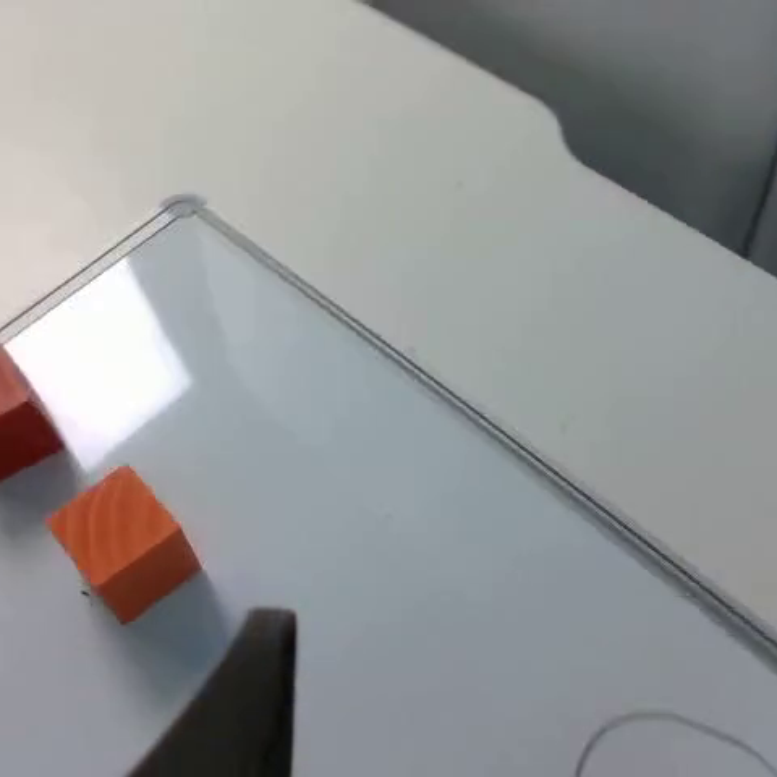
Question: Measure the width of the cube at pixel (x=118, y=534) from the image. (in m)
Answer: 0.047 meters, roughly.

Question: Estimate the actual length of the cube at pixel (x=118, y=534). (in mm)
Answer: Looks like 67 millimeters.

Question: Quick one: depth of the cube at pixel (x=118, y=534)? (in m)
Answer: The depth is 0.470 meters.

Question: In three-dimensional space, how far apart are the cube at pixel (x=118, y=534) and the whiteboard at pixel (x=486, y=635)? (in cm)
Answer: It comes to 18.5 centimeters.

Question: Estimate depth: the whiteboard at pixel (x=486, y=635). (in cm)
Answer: Close to 48.6 centimeters.

